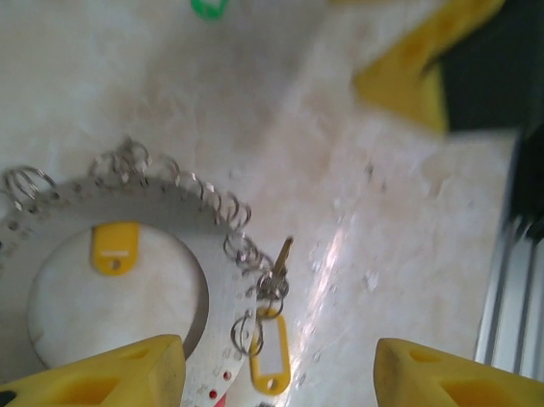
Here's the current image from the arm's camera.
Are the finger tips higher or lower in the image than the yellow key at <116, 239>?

lower

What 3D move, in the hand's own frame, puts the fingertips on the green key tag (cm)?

left by 5.2 cm, up by 9.2 cm, forward by 22.9 cm

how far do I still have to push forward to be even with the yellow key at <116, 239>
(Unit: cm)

approximately 10.6 cm

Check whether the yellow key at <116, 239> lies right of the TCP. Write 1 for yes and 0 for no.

0

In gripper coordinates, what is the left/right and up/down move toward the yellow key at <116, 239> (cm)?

left by 8.7 cm, down by 2.6 cm

